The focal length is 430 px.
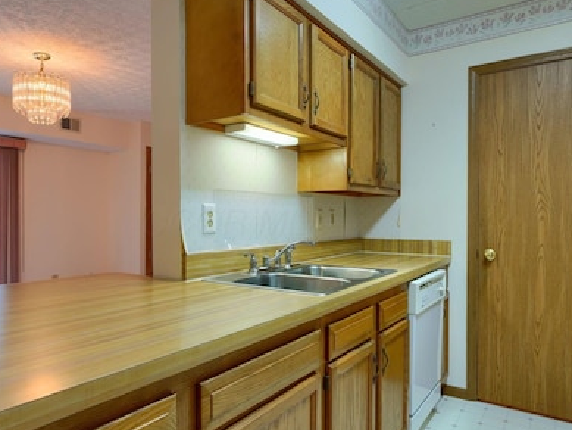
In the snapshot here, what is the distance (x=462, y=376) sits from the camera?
2704 millimetres

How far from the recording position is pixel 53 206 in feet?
15.9

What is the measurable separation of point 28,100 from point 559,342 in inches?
144

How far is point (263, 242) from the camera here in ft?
6.74

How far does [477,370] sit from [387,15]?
7.04 feet

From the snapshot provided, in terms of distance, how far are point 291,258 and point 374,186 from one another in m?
0.70

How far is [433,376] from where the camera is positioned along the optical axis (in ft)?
7.70

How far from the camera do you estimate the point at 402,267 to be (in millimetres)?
2221

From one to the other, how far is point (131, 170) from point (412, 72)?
3696 mm

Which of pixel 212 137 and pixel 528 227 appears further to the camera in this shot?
pixel 528 227

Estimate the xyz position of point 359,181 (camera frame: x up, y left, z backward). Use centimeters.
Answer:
(18, -38, -236)

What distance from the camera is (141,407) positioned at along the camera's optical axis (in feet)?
2.38

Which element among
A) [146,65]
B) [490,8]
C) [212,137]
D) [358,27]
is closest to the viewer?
[212,137]

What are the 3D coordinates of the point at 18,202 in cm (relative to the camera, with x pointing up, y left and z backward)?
(14, 302, -448)

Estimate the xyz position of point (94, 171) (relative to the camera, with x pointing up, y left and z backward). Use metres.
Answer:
(0.57, 2.51, -5.33)

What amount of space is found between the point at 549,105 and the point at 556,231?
0.69 meters

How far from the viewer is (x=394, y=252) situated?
2.97 metres

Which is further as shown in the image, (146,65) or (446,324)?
(146,65)

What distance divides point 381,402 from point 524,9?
7.46 ft

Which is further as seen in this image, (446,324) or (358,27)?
(446,324)

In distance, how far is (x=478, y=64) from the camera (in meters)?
2.70

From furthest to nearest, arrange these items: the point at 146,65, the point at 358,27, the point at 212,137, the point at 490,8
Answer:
the point at 146,65 → the point at 490,8 → the point at 358,27 → the point at 212,137

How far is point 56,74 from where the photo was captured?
334 cm
